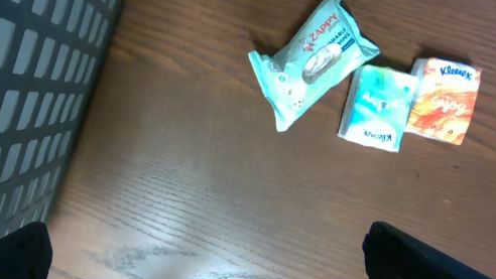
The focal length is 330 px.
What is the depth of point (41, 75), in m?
0.21
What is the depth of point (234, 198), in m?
0.34
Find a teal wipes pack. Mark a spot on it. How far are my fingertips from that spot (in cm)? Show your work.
Where the fingertips would meet: pixel (201, 241), depth ≈ 9.5 cm
Teal wipes pack: pixel (328, 50), depth ≈ 29.6 cm
Forward = object depth - fingertip depth = 29.6 - 9.5 = 20.1 cm
Right of the fingertips ≈ 11.3 cm
Down from the fingertips ≈ -10.2 cm
Straight-line distance = √(forward² + right² + down²) = √(20.1² + 11.3² + (-10.2)²) = 25.2 cm
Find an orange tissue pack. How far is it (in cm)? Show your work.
Pixel: (449, 88)
Edges: (431, 137), (450, 62)
Size in pixels = √((450 - 431)² + (137 - 62)²) = 77 px
Actual size ≈ 7.1 cm
Depth = focal length × actual size / size in pixels = 330 × 7.1 / 77 = 30.4 cm
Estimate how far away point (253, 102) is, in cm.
34.0
